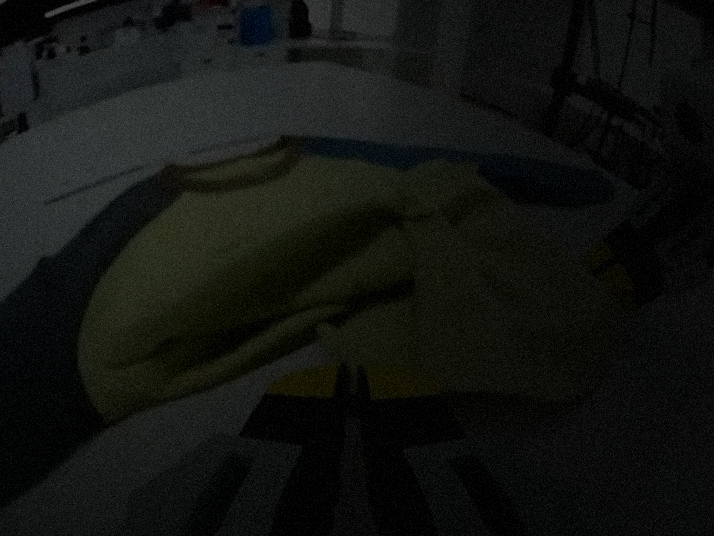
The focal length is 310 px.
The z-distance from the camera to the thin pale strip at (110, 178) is 9 inches.
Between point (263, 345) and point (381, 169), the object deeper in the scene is point (381, 169).
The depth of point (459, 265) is 5 inches.
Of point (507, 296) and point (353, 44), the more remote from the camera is point (353, 44).
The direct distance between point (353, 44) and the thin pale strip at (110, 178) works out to 112 inches.
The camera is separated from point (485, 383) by 4 inches.
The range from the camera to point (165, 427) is 4 inches.
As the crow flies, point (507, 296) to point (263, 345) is 5 inches.
